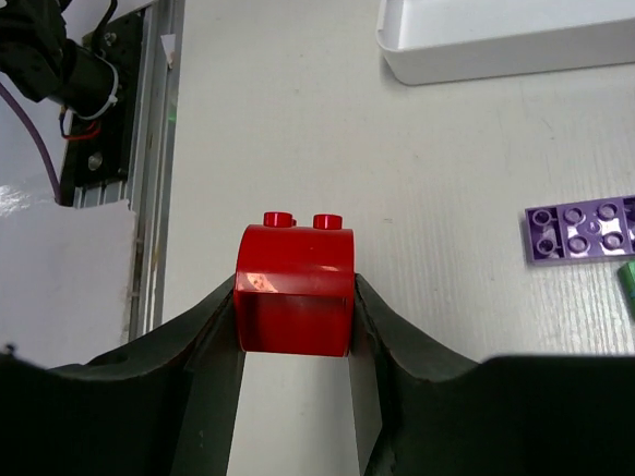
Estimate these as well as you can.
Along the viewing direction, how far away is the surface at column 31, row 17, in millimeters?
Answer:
338 mm
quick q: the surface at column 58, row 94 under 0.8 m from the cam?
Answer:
yes
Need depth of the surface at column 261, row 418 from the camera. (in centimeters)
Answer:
30.5 cm
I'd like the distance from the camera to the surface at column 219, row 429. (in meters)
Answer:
0.100 m
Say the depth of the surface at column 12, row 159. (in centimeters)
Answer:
53.1 cm
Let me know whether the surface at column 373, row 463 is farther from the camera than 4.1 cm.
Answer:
yes
